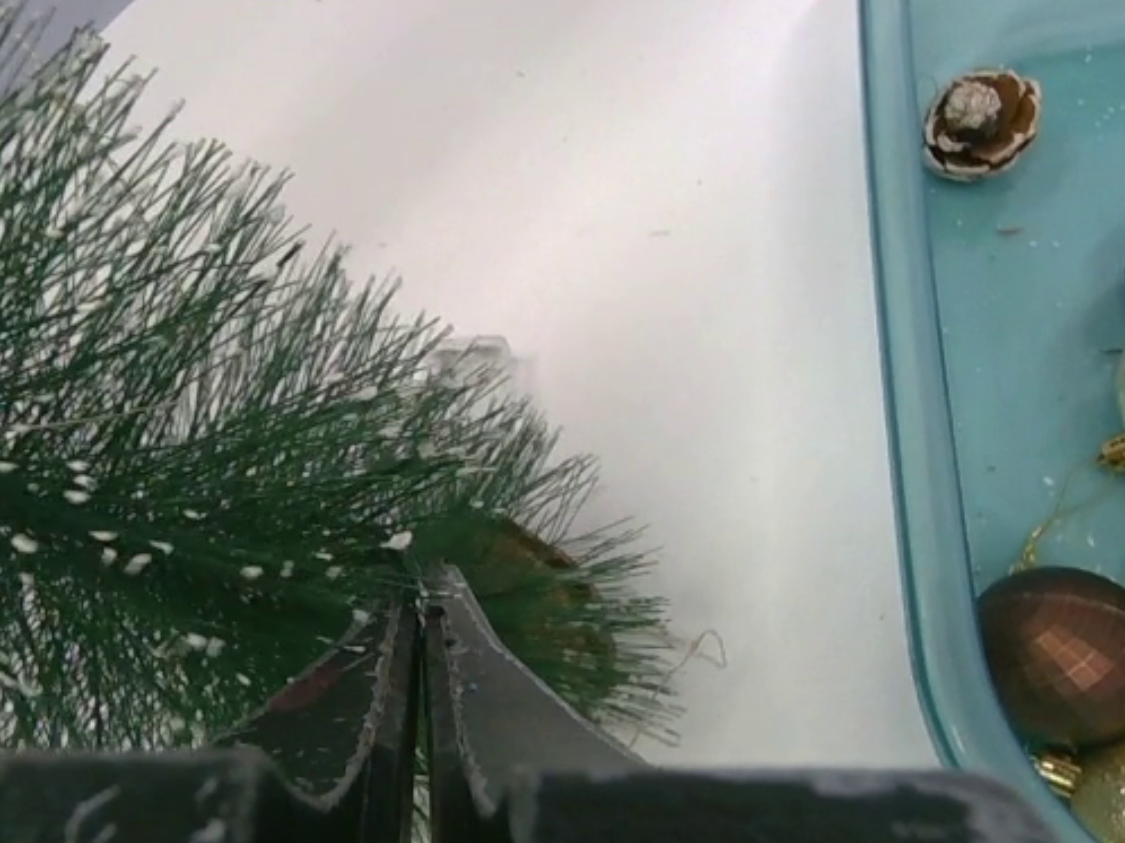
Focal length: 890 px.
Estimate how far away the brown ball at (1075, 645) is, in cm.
22.6
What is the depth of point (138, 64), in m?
0.498
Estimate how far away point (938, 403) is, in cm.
22.5
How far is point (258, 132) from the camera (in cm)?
44.7
